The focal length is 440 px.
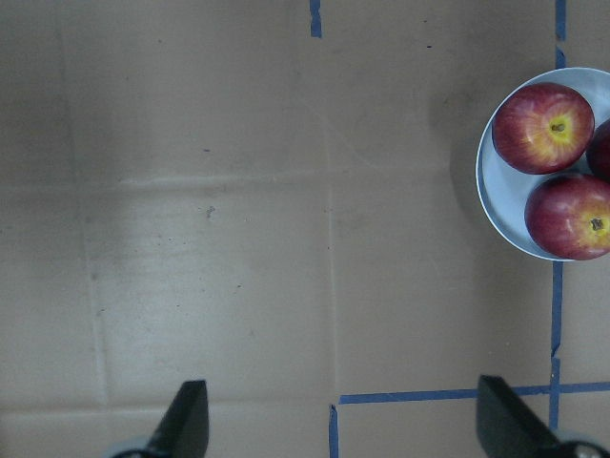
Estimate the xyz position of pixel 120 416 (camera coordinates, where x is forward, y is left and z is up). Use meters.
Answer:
(0.476, 0.200, -0.200)

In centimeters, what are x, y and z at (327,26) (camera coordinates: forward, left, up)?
(42.1, -2.0, 19.4)

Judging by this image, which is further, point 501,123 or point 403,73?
point 403,73

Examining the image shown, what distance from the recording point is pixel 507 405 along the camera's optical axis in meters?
0.12

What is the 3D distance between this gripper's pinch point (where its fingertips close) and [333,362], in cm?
31.8

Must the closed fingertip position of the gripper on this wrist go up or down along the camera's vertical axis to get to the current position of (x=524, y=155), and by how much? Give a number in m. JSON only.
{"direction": "up", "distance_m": 0.122}

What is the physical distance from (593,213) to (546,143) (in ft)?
0.23

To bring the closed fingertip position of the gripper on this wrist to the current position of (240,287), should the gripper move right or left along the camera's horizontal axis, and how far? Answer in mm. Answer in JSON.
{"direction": "left", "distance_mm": 80}

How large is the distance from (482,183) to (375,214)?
10.7 cm

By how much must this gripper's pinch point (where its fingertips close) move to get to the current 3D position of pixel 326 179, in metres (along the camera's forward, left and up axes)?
(0.281, -0.008, 0.108)

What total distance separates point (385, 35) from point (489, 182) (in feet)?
0.57

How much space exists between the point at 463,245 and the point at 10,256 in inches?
18.28

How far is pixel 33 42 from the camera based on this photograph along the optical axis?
42.3 cm

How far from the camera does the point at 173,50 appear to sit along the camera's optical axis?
1.392ft

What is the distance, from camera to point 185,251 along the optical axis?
45.1cm

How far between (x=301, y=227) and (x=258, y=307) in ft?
0.31

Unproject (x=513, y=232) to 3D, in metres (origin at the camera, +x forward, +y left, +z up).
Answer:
(0.435, -0.204, -0.002)

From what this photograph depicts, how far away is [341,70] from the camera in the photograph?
1.399 feet

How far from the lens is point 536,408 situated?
0.47m

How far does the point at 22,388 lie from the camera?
47.2cm

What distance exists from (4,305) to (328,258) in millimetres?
342

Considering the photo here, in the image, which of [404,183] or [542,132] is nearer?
[542,132]

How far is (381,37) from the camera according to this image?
1.385ft

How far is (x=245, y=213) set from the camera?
44.6cm

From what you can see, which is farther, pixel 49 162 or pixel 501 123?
pixel 49 162
